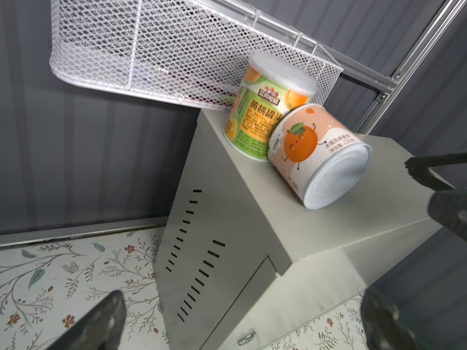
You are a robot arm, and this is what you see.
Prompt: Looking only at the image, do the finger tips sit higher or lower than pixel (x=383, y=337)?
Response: The finger tips are higher in the image.

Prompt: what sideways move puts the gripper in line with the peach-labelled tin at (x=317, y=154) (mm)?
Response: Just about 65 millimetres to the right.

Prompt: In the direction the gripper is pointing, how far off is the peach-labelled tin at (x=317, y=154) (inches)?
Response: Around 4.6 inches to go.

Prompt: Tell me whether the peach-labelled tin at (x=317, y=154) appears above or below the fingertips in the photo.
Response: In the photo, the peach-labelled tin at (x=317, y=154) is above the fingertips.

